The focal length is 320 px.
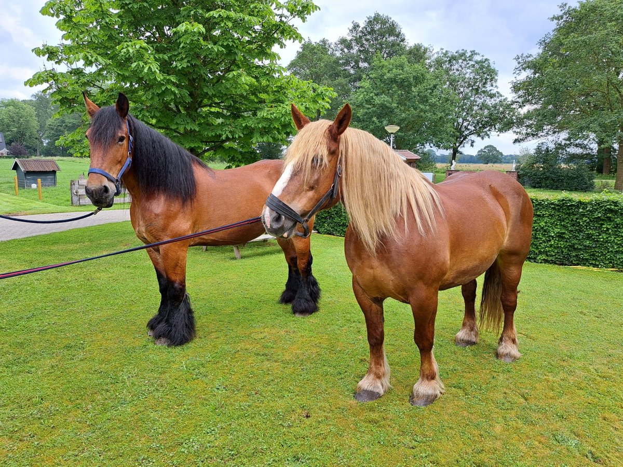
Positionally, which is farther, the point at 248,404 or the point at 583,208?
the point at 583,208

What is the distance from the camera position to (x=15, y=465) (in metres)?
1.93

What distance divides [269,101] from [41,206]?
1418 centimetres

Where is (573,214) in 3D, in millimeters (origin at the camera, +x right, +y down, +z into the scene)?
(5252, -390, 6438)

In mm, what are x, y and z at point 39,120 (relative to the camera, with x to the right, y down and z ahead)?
(-61209, -25499, 72312)

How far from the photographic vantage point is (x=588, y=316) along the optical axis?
415cm

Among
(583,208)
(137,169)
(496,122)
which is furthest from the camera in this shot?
(496,122)

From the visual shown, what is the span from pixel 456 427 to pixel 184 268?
2.75 m

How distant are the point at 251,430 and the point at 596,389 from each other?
110 inches

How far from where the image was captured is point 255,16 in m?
6.80

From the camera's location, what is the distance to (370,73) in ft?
94.4

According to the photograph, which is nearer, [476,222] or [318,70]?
[476,222]

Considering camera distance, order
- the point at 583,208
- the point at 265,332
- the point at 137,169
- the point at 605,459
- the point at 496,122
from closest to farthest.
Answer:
the point at 605,459 → the point at 137,169 → the point at 265,332 → the point at 583,208 → the point at 496,122

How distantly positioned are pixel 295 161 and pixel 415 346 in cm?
248

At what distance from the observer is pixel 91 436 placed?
216 cm

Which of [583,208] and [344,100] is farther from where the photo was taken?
[344,100]

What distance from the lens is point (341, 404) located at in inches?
97.4

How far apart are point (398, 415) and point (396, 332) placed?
1386 millimetres

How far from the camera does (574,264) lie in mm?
6590

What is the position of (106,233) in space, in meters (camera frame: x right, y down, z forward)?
(-6.18, 0.01, 9.68)

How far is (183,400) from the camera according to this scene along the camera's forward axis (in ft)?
8.31

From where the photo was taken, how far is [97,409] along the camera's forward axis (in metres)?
2.41

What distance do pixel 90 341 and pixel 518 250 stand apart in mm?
4447
